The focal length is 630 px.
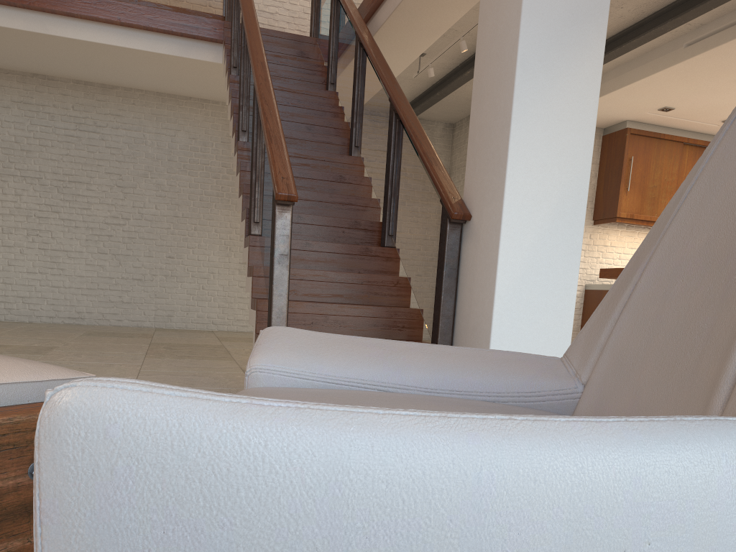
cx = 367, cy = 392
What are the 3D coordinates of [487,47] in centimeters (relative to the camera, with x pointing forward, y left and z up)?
(305, -58, 168)

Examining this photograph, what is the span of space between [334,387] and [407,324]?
8.41 feet

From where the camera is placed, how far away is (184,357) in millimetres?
5109

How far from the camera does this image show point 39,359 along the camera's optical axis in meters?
4.42

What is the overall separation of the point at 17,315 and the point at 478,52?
21.6 ft

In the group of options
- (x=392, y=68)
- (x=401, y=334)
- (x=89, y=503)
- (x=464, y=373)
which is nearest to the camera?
(x=89, y=503)

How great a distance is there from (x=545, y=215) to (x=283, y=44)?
15.8ft

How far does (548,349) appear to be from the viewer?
10.1 feet

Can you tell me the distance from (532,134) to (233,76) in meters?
3.67

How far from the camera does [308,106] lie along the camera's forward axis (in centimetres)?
553

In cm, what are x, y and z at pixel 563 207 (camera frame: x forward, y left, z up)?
(298, -93, 88)

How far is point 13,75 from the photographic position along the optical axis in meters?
7.16

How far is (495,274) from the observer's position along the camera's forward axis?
2943mm

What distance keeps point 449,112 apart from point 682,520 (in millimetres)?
8679

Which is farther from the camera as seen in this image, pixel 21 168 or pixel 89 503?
pixel 21 168

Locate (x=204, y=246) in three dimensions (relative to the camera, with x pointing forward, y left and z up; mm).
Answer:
(8066, 2105, 1888)

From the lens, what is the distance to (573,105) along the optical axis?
2.90 metres

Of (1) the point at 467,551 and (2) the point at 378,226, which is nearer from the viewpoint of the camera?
(1) the point at 467,551

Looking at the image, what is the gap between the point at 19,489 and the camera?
1.12 meters

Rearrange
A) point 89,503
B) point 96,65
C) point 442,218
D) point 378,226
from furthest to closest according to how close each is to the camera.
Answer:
point 96,65, point 378,226, point 442,218, point 89,503

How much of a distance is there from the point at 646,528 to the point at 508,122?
2.74 m

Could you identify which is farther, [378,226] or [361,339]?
[378,226]

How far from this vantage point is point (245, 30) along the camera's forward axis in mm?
4311
